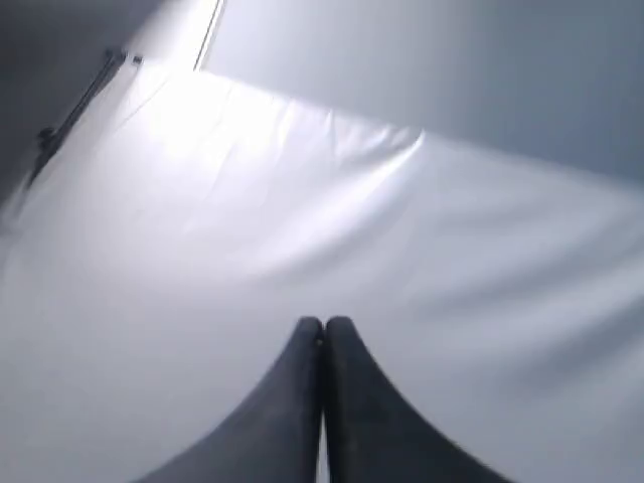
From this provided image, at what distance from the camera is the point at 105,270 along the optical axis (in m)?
0.854

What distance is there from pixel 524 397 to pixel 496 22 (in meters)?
0.731

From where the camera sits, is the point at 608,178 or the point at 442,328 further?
the point at 608,178

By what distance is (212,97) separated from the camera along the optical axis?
3.318 ft

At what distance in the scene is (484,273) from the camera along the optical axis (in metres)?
0.902

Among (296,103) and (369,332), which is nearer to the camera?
(369,332)

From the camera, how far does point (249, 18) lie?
1.086 meters

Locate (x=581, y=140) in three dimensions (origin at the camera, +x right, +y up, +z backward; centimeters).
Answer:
(51.9, 15.7, -99.6)

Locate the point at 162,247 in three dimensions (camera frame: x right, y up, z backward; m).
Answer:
(-0.279, -0.049, -0.878)

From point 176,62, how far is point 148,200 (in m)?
0.323

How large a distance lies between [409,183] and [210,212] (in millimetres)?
382

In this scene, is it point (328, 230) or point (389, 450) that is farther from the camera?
point (328, 230)

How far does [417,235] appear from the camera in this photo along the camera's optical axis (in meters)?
0.923

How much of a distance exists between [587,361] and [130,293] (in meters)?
0.783

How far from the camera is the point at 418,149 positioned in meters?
0.993

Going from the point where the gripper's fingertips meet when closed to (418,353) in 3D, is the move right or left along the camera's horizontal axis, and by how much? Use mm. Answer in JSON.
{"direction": "right", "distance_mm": 165}

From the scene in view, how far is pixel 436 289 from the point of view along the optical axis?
34.97 inches

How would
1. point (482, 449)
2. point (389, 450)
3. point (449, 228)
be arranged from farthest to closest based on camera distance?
point (449, 228) > point (482, 449) > point (389, 450)

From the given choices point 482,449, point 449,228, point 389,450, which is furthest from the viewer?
point 449,228

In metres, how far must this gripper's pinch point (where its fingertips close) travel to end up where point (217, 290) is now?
0.761

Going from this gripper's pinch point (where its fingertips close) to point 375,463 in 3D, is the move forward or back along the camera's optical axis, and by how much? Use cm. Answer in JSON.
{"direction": "back", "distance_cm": 5.7}

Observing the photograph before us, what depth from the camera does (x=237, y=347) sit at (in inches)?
32.36

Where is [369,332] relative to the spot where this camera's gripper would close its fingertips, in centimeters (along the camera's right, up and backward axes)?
(8.4, -16.4, -73.5)

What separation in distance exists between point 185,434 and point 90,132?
22.88 inches

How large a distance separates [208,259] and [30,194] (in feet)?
1.120

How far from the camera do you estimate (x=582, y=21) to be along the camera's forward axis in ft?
3.293

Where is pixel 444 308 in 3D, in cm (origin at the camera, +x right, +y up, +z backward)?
(21.9, -15.8, -87.7)
